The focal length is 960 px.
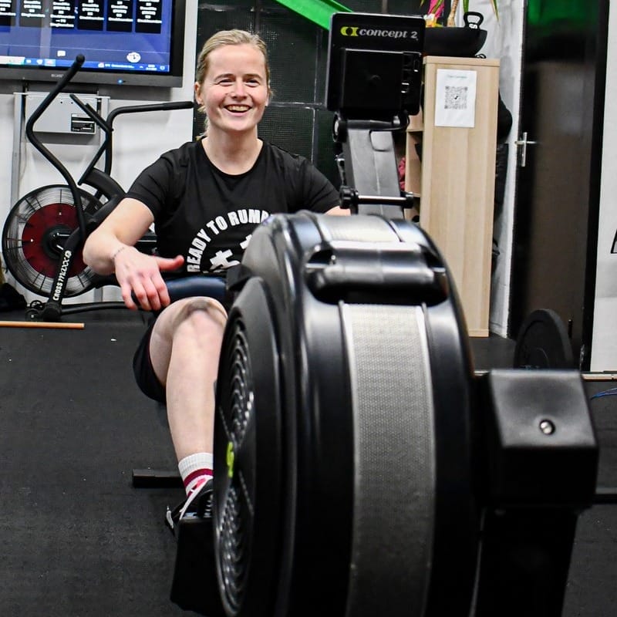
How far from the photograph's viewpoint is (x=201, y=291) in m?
1.30

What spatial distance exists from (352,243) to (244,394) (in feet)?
0.64

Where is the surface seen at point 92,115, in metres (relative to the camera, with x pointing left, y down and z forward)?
(0.97, -0.87, 4.34)

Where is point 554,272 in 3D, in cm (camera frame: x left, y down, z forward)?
(-101, -15, 395)

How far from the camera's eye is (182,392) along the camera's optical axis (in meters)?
1.59

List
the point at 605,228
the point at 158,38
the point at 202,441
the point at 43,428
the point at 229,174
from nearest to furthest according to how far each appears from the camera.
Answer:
the point at 202,441
the point at 229,174
the point at 43,428
the point at 605,228
the point at 158,38

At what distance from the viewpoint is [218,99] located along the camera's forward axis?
1854 millimetres

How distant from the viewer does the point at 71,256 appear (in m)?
4.32

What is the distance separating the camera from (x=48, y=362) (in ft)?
11.6

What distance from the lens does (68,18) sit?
4.66 metres

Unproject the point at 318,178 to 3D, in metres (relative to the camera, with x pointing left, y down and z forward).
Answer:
(-0.02, -0.26, 1.93)

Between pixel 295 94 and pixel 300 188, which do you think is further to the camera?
pixel 295 94

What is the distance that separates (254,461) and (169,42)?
4173mm

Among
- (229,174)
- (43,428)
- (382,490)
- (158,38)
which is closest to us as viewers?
(382,490)

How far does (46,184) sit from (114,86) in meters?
0.61

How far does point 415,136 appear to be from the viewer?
4.60 meters

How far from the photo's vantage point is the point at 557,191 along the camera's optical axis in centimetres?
393

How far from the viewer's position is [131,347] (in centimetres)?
391

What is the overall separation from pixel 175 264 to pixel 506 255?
11.6 ft

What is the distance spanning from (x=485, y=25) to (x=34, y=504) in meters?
3.75

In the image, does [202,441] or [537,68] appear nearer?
[202,441]

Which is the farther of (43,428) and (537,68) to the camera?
(537,68)

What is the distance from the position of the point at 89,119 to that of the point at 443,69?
1.74 m
